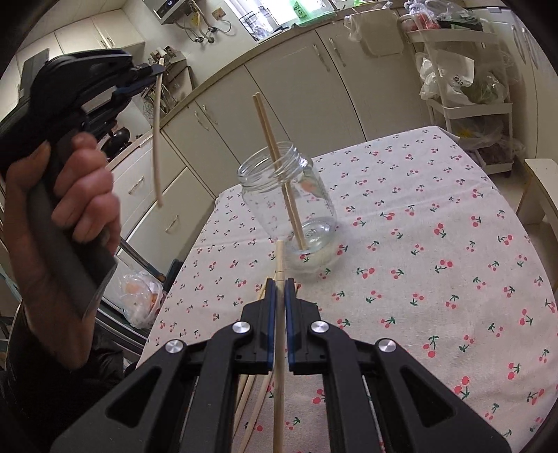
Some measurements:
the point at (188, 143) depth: 1.214 meters
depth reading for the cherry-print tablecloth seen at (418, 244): 0.185 meters
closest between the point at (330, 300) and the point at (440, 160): the point at (330, 300)
